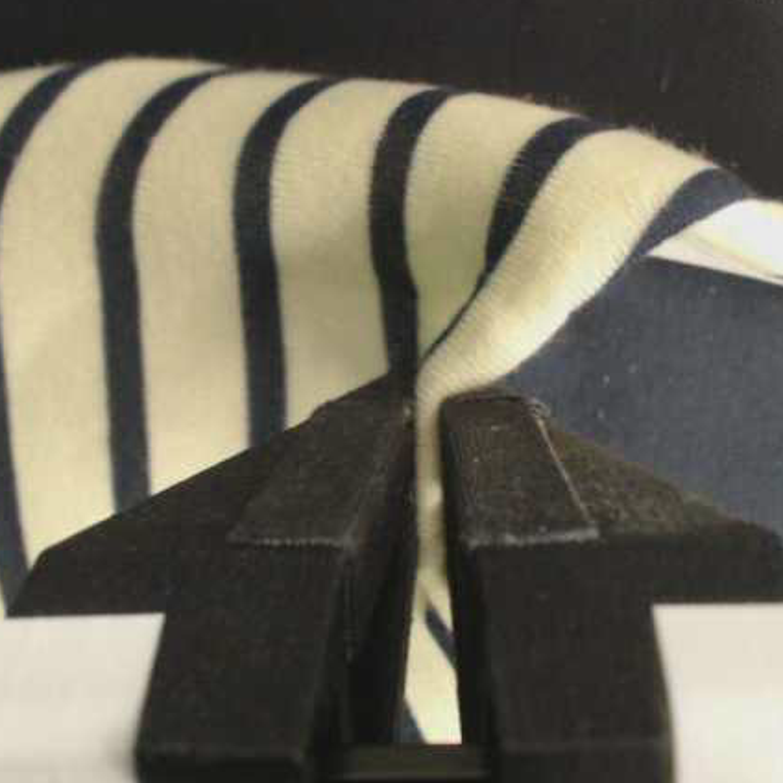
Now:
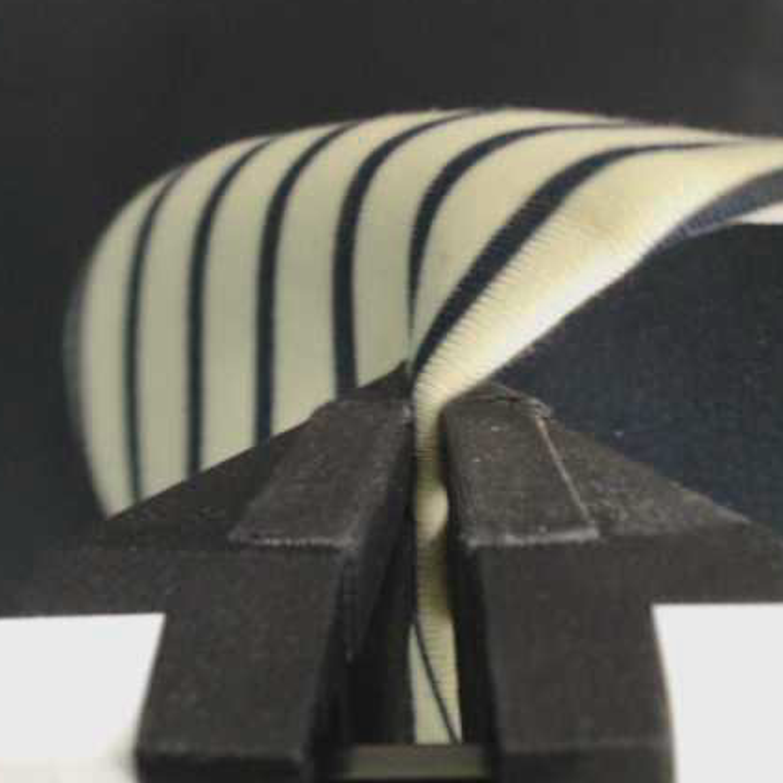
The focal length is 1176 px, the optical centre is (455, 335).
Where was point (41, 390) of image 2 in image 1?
out of view
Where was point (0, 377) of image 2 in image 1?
out of view
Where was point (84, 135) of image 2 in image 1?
out of view
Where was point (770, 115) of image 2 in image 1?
out of view
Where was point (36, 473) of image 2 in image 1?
out of view
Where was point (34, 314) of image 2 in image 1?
out of view
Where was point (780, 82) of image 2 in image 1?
out of view
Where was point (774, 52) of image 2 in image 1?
out of view
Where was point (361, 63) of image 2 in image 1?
out of view
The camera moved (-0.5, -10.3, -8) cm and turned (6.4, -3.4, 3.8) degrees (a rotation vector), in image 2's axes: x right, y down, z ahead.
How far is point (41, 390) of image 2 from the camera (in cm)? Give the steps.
In image 1: out of view, so can't triangulate
Estimated depth ≈ 28.2 cm
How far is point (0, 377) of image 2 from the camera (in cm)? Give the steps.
In image 1: out of view, so can't triangulate
Estimated depth ≈ 28.3 cm
